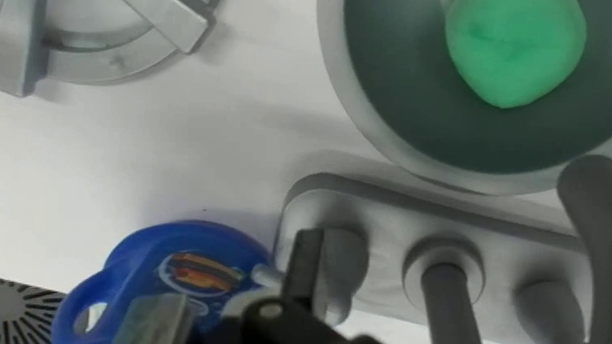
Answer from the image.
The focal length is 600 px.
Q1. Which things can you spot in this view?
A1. A round grey bowl-like vessel with a green object in it, a blue object with a food picture on it, a grey fixture with knobs, a grey ring-shaped piece and a dark gripper.

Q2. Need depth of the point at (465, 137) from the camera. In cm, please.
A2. 26.3 cm

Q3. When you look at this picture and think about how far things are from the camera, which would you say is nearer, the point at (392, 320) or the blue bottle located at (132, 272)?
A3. The blue bottle located at (132, 272)

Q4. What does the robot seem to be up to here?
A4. Handling a blue object

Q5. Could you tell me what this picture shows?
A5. It is a view from above of a white surface that looks like a toy kitchen, with grey fittings, a green object in a grey vessel and a blue object by a dark gripper.

